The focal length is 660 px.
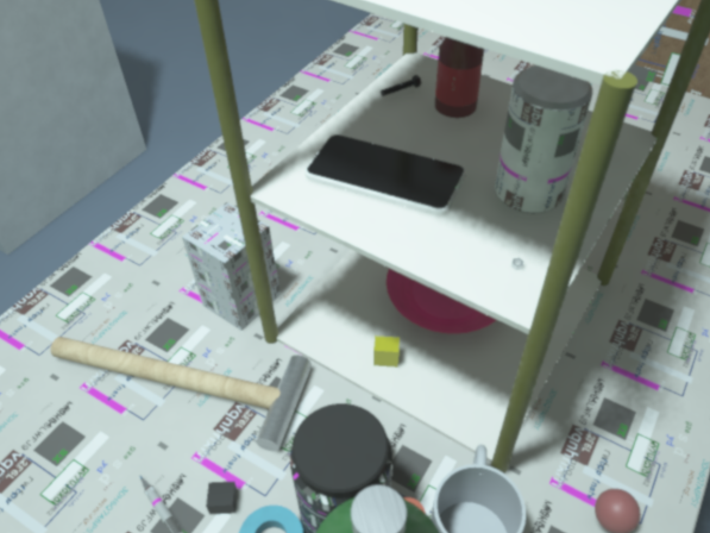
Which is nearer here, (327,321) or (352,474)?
(352,474)

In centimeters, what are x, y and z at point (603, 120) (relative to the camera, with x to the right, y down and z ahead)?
(13.8, -8.1, 36.6)

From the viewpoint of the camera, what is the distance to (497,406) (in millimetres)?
746

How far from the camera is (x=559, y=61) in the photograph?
14.53 inches

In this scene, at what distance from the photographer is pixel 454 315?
828 mm

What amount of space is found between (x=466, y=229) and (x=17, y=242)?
1.668 metres

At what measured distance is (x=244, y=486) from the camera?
69.9 cm

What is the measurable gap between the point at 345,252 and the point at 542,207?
363mm

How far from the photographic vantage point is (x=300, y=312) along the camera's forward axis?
843mm

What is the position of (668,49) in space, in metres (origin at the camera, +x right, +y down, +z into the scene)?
(0.542, -0.374, 1.133)

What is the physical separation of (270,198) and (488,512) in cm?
38.2

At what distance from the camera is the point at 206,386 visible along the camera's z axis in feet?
2.481

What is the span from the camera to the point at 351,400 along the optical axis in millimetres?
764

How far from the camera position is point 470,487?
0.649 metres

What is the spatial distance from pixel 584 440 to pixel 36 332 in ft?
2.193
